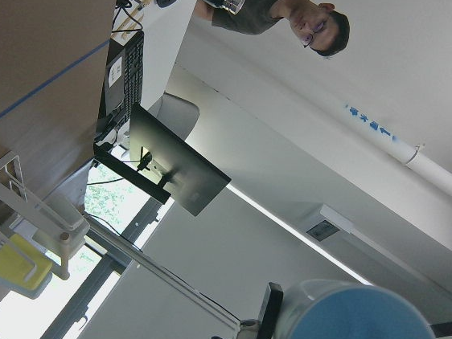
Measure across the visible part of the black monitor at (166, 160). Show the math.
True size ≈ 31.2 cm
Opposite edges: (130, 131), (213, 198)
Size in the image = √((213 - 130)² + (198 - 131)²) = 107 px
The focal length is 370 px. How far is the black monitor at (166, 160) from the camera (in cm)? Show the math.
Distance from the camera = focal length · true size / size in the image = 370 · 31.2 / 107 = 107.9 cm
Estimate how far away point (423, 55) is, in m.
2.259
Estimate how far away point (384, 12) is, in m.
2.207
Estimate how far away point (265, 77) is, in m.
2.488
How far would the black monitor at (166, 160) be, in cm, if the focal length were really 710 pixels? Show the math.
Distance from the camera = focal length · true size / size in the image = 710 · 31.2 / 107 = 207.0 cm
